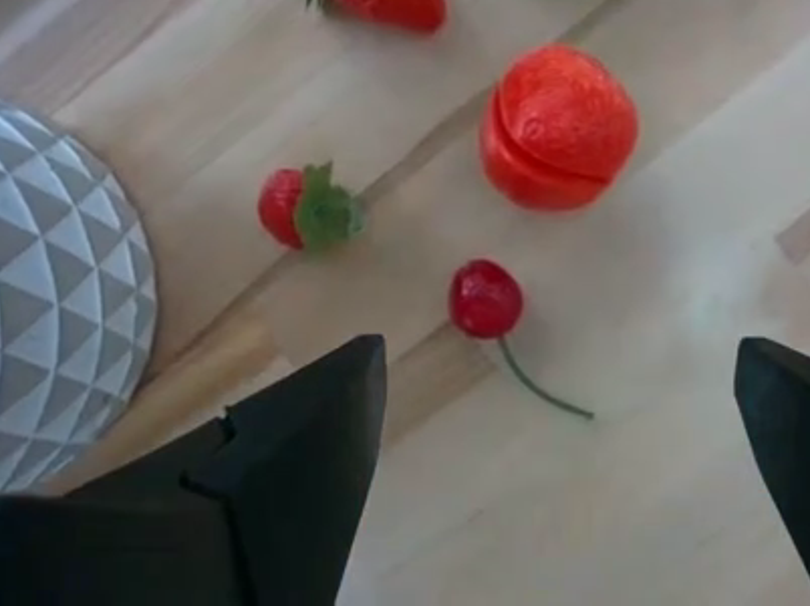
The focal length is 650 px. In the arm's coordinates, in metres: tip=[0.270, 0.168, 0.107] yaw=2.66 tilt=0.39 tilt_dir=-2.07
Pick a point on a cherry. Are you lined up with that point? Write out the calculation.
Cherry: at (484, 296)
Spot straight below the gripper: (536, 322)
Offset right in the image ~ -0.016 m
Offset up in the image ~ 0.009 m
Image right, in the arm's axes = (cos(yaw), sin(yaw)) = (cos(2.66), sin(2.66)) = (-0.886, 0.463)
Image up, in the arm's axes = (-sin(yaw), cos(yaw)) = (-0.463, -0.886)
Move = offset right * image right + offset up * image up = -0.016 * (-0.886, 0.463) + 0.009 * (-0.463, -0.886) = (0.010, -0.015) m
Target = tip + move = (0.270, 0.168) + (0.010, -0.015) = (0.280, 0.153) m
Distance to move = sqrt(0.010**2 + (-0.015)**2) = 0.018 m
Lined up (within 0.02 m)? 0.018 < 0.02, so yes
